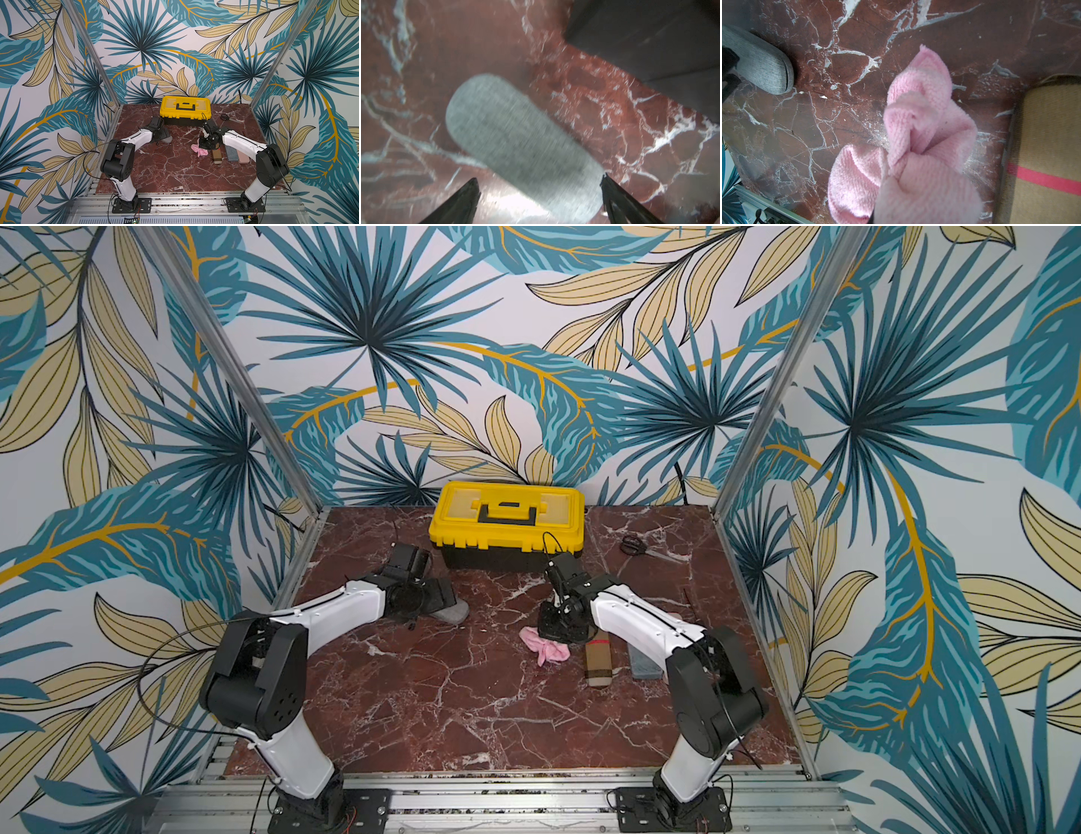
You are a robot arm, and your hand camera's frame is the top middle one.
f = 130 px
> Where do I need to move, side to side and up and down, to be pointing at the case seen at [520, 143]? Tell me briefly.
Jog 2.0 cm to the left and 0.1 cm up.
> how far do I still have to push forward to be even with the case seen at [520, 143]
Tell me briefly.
4.0 cm ahead.
